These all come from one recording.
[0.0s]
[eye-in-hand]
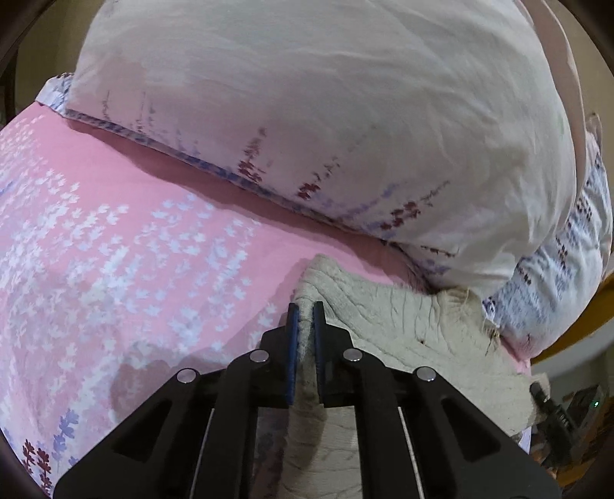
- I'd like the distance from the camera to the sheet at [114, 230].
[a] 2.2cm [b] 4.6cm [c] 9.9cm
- c
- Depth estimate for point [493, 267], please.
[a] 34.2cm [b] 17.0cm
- b
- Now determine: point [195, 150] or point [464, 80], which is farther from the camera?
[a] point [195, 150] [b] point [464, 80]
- a
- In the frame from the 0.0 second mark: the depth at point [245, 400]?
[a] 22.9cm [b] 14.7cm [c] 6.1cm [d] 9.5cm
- c
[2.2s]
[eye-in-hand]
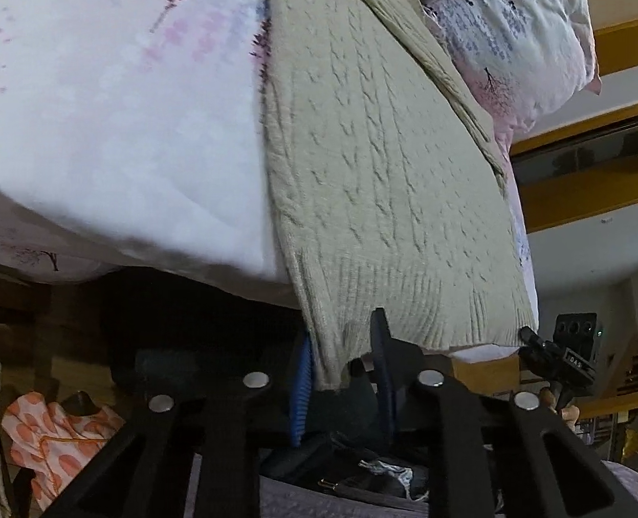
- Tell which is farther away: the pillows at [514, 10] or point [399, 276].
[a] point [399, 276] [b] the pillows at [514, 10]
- b
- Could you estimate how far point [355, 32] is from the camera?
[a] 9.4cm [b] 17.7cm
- b
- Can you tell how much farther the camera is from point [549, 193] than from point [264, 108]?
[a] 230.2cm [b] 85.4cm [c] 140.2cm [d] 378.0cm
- c
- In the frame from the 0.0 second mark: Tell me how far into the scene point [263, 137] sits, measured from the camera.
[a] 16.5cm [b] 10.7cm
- b
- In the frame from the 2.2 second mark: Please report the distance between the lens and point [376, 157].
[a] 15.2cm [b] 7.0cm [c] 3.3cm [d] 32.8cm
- a
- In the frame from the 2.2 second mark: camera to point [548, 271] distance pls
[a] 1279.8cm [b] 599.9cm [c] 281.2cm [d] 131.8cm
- c
